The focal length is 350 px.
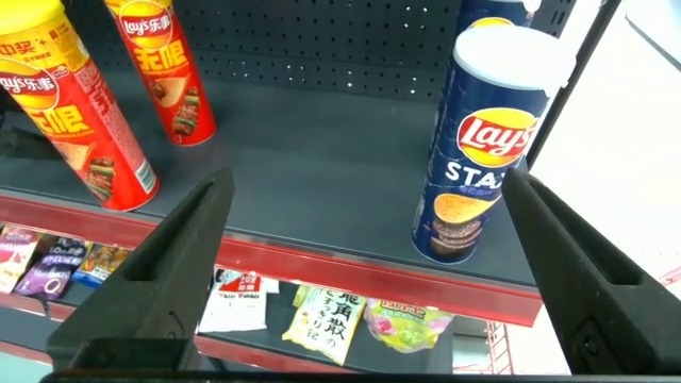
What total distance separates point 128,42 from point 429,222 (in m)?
0.362

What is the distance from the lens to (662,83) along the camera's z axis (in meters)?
0.609

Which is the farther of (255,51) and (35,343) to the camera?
(35,343)

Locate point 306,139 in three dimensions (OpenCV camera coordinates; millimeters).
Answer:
(-45, -71, 488)

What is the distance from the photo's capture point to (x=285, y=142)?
486 millimetres

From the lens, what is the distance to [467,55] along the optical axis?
20.0 centimetres

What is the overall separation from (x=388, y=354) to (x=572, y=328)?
66.5cm

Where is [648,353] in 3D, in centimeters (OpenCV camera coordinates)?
(5.8, 3.0, 6.7)

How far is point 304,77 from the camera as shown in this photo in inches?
22.30

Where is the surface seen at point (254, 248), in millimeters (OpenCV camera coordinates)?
(-89, 60, 371)

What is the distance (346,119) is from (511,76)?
0.342 m

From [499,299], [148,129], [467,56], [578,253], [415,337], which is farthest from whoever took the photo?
[415,337]

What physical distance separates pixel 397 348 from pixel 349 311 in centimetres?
11.6

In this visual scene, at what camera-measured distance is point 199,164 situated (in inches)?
17.95

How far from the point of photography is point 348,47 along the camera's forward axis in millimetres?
516

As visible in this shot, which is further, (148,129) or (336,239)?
(148,129)

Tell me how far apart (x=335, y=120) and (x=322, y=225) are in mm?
197

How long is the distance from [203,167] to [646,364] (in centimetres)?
45.4

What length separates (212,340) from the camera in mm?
721

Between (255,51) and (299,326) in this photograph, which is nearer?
(255,51)

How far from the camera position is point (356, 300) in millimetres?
736

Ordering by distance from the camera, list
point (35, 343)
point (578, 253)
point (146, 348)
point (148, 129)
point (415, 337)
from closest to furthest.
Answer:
1. point (146, 348)
2. point (578, 253)
3. point (148, 129)
4. point (415, 337)
5. point (35, 343)

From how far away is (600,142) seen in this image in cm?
70.4
